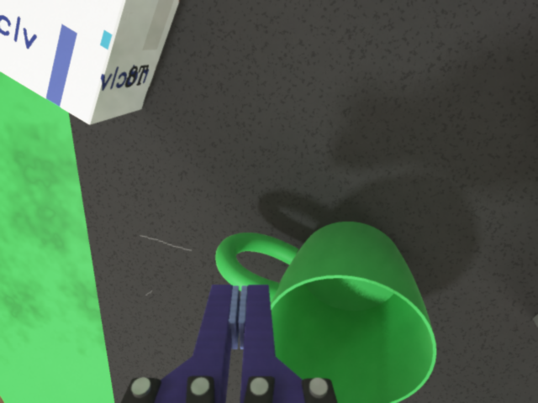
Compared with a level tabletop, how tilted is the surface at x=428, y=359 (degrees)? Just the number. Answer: 87
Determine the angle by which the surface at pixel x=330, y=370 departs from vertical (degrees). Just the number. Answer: 4
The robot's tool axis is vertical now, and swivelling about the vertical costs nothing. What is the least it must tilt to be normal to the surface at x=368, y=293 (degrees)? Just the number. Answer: 0
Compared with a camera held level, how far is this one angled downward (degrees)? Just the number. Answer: 63
